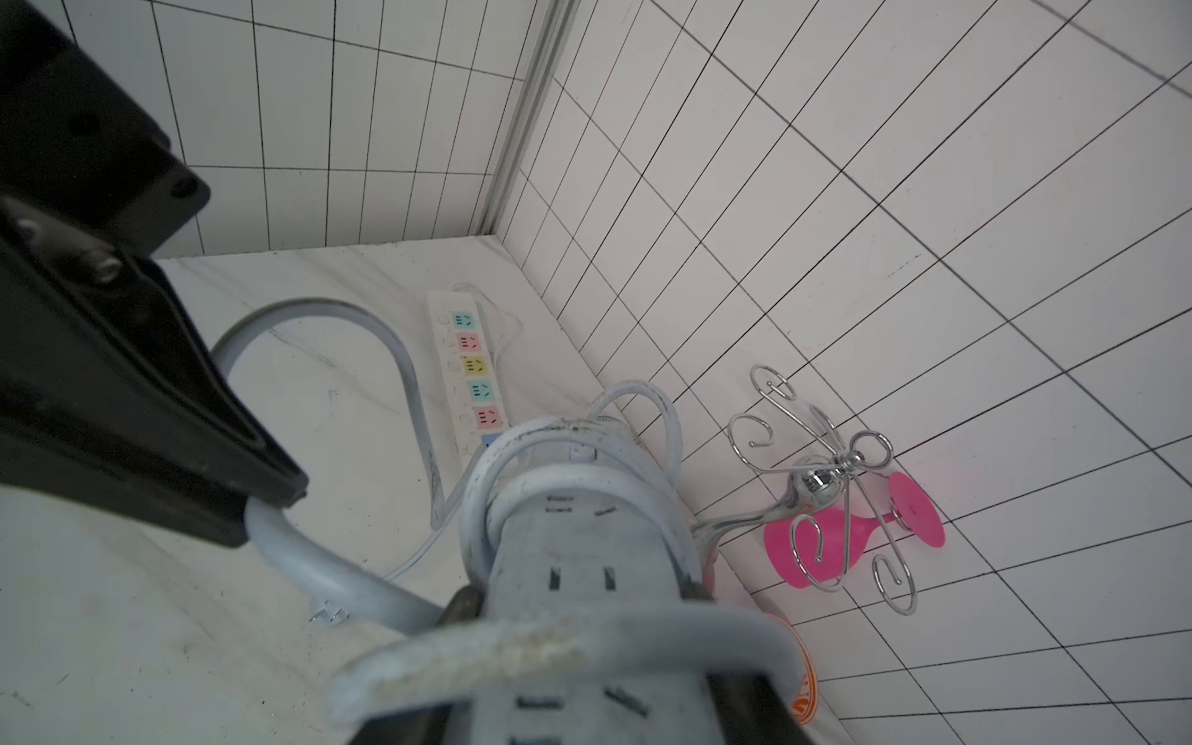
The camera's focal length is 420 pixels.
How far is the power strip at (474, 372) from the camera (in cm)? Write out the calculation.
True span ≈ 7.5 cm
Edge pixels: (443, 379), (493, 368)
Apparent span = sqrt((493 - 443)^2 + (379 - 368)^2) = 51 px
Depth = focal length * true span / apparent span = 420 * 7.5 / 51 = 61.8 cm
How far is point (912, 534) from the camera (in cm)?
46.5
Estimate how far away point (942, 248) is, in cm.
40.5
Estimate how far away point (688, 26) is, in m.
0.528
